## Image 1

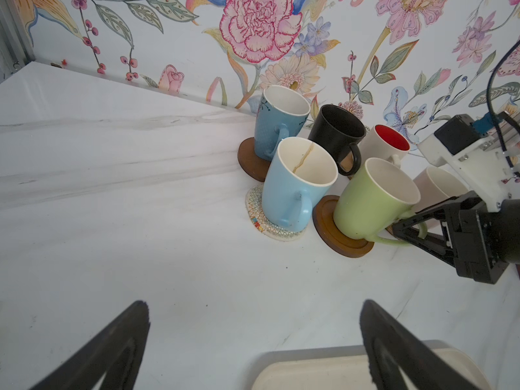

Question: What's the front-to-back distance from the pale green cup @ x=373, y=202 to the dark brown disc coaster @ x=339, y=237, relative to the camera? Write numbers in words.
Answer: Two inches.

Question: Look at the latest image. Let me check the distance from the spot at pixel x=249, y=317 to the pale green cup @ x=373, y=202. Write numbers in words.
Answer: Eight inches.

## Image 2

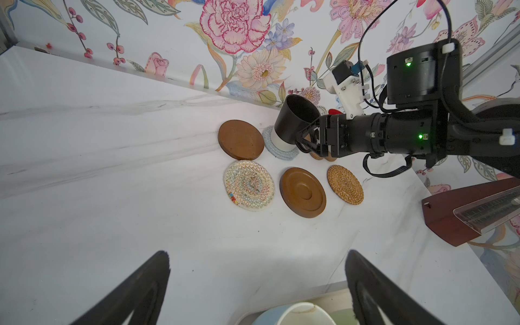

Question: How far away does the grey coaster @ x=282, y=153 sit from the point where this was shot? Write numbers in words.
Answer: Seventeen inches.

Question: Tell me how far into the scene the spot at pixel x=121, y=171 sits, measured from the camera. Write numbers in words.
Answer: Eleven inches.

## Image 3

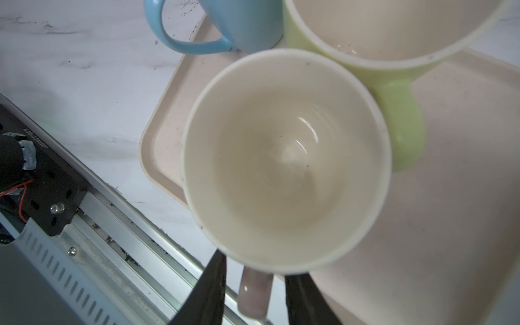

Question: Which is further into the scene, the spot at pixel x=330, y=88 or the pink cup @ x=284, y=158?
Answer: The pink cup @ x=284, y=158.

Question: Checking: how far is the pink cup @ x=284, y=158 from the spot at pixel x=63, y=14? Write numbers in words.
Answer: Fourteen inches.

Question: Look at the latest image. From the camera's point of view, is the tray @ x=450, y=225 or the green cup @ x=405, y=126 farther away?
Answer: The tray.

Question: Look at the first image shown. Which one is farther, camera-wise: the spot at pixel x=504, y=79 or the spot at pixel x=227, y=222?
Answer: The spot at pixel x=504, y=79.

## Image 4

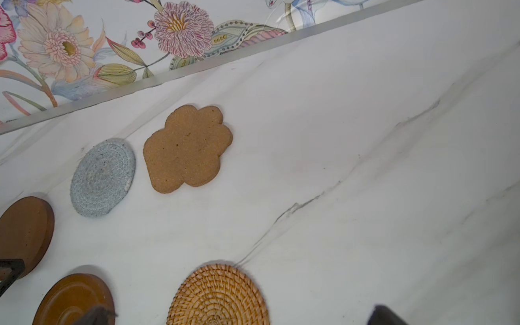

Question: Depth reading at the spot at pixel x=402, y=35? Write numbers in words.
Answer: Thirteen inches.

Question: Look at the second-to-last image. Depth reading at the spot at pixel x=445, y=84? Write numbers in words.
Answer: Six inches.

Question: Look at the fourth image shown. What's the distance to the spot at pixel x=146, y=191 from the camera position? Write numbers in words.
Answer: Thirteen inches.

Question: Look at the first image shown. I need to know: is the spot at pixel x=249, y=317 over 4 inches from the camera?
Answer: Yes.

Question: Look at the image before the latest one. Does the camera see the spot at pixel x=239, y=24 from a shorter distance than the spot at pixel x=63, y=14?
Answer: Yes.

